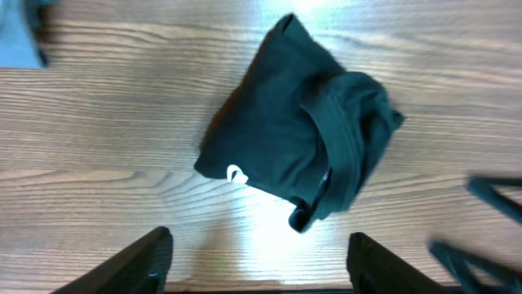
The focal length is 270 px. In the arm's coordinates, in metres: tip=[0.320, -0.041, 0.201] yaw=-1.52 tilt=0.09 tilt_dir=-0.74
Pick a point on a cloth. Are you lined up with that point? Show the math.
Cloth: at (20, 53)
Spot straight below the gripper: (250, 116)
Gap right in the picture ≈ -0.184 m
Gap up in the picture ≈ 0.055 m
Picture right, in the arm's axes = (cos(yaw), sin(yaw)) = (cos(-1.52), sin(-1.52)) = (0.051, -0.999)
Picture up, in the arm's axes = (-sin(yaw), cos(yaw)) = (0.999, 0.051)
Move = gap right × picture right + gap up × picture up = -0.184 × (0.051, -0.999) + 0.055 × (0.999, 0.051) = (0.046, 0.187) m
Target = tip + move = (0.320, -0.041) + (0.046, 0.187) = (0.366, 0.146) m
Length of the move = √(0.046² + 0.187²) = 0.193 m
Lined up (within 0.02 m)? 0.193 ≥ 0.02, so no
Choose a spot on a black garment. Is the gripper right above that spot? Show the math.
Black garment: at (290, 105)
Spot straight below the gripper: (250, 116)
Gap right in the picture ≈ 0.038 m
Gap up in the picture ≈ 0.010 m
Picture right, in the arm's axes = (cos(yaw), sin(yaw)) = (cos(-1.52), sin(-1.52)) = (0.051, -0.999)
Picture up, in the arm's axes = (-sin(yaw), cos(yaw)) = (0.999, 0.051)
Move = gap right × picture right + gap up × picture up = 0.038 × (0.051, -0.999) + 0.010 × (0.999, 0.051) = (0.012, -0.037) m
Target = tip + move = (0.320, -0.041) + (0.012, -0.037) = (0.332, -0.078) m
Length of the move = √(0.012² + (-0.037)²) = 0.039 m
Lined up (within 0.02 m)? 0.039 ≥ 0.02, so no
